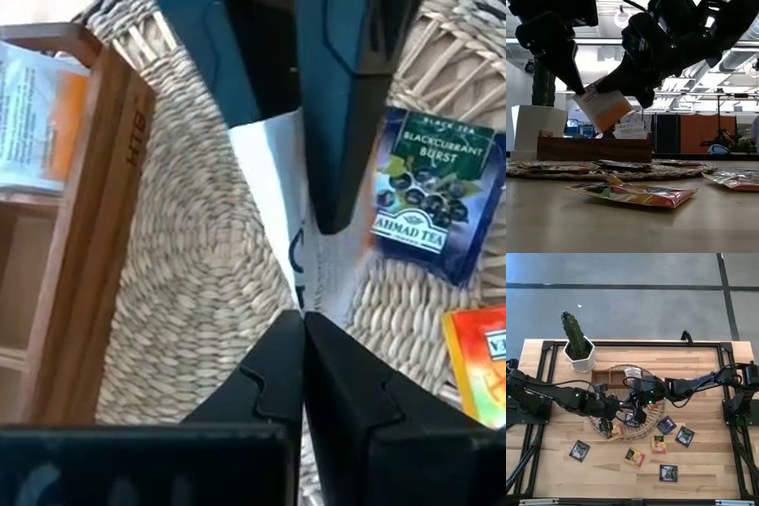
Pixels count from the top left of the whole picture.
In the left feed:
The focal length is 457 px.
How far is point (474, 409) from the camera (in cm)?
18.7
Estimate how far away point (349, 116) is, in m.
0.09
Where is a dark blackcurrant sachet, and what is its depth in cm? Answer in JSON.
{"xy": [441, 190], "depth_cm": 20.7}
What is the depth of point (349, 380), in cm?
7.2
